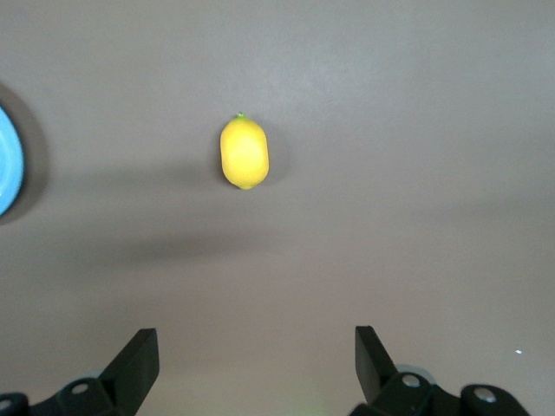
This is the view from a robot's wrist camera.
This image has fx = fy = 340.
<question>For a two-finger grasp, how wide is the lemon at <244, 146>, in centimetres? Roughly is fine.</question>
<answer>5 centimetres</answer>
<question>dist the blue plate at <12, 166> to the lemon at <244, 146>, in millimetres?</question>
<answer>284 millimetres</answer>
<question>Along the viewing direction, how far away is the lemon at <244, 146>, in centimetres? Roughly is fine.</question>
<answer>39 centimetres</answer>
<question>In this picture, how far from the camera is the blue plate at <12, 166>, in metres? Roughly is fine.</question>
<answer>0.40 metres</answer>
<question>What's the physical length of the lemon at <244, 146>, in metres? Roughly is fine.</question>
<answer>0.09 metres</answer>
